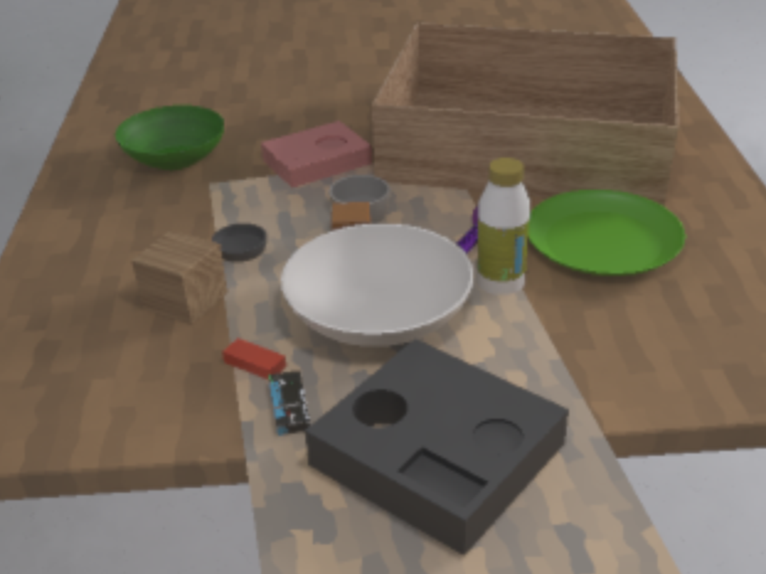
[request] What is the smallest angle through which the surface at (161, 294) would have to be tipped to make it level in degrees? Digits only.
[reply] 90
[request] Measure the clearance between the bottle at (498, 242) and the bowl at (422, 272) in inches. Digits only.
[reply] 0.7
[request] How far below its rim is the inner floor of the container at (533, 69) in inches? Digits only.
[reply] 3.5
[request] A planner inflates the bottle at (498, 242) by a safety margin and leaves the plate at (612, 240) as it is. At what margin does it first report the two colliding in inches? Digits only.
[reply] 0.9
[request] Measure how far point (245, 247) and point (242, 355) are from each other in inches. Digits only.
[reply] 7.5
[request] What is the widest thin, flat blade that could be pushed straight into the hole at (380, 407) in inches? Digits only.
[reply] 1.7
